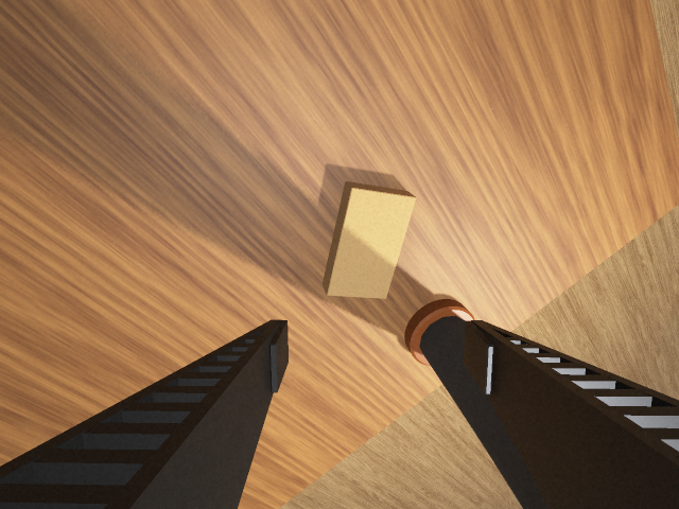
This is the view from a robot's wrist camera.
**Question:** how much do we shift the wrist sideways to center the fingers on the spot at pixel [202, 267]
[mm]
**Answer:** left: 156 millimetres

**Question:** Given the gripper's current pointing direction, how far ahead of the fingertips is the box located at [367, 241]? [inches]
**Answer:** 9.7 inches

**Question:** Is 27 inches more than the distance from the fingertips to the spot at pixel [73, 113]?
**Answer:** yes

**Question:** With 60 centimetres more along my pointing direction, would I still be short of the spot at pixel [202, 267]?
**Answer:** no

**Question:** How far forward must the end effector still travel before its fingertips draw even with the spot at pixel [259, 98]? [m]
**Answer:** 0.204 metres

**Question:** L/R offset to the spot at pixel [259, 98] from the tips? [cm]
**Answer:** left: 8.8 centimetres

